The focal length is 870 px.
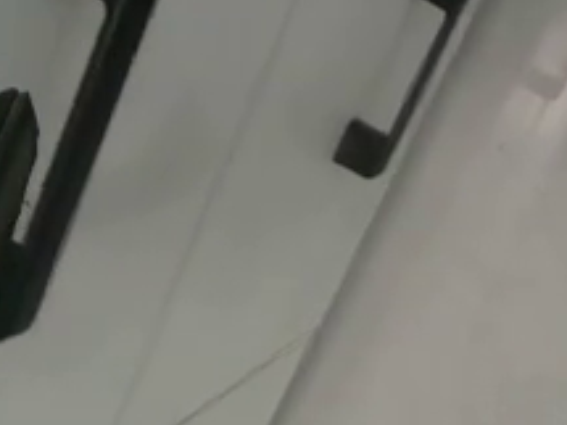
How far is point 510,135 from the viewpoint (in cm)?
57.5

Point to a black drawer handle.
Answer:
[104,56]

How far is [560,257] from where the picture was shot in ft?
1.893

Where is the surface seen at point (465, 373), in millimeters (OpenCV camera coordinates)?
(131, 114, 625)

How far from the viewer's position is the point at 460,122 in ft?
1.927

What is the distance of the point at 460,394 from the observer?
62.9 cm

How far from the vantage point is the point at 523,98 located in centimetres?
56.7

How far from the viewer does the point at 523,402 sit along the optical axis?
0.609m

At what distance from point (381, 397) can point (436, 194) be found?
0.539 ft

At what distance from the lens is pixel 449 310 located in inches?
24.43

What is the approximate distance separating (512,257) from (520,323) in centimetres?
4.7

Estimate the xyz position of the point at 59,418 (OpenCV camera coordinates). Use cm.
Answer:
(-7.1, 6.5, 28.3)

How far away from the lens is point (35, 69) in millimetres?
183
